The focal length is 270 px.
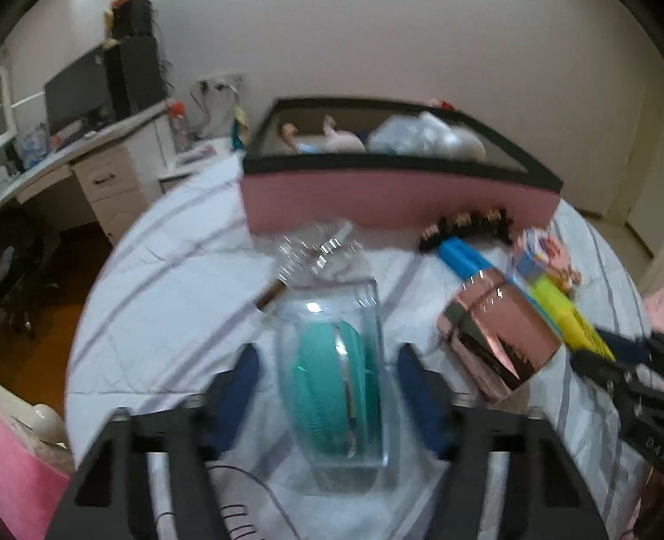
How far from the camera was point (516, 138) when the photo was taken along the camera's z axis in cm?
129.5

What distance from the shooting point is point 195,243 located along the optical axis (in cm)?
17.5

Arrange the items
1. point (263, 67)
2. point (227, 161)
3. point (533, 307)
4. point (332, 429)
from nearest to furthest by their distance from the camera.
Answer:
point (332, 429) < point (533, 307) < point (227, 161) < point (263, 67)

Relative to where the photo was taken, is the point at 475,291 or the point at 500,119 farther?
the point at 500,119

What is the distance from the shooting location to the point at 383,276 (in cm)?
15.9

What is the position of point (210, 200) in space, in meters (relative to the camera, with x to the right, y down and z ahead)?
(-0.109, -0.064, 0.220)

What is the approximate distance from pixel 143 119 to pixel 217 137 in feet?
1.563

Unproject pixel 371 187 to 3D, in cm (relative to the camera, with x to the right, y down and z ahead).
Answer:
(2.6, -5.5, 17.0)

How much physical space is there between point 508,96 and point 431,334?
1.765 metres

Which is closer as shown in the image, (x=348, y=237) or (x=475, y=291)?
(x=475, y=291)

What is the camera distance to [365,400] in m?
0.074

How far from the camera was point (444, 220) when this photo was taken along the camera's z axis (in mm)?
177

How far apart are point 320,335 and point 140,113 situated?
3.854ft

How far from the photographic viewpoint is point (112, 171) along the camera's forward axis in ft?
2.245

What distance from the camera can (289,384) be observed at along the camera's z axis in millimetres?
80

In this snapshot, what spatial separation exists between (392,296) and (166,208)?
0.211 metres

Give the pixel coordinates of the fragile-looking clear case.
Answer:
(332,384)

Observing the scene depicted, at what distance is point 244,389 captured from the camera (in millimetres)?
90
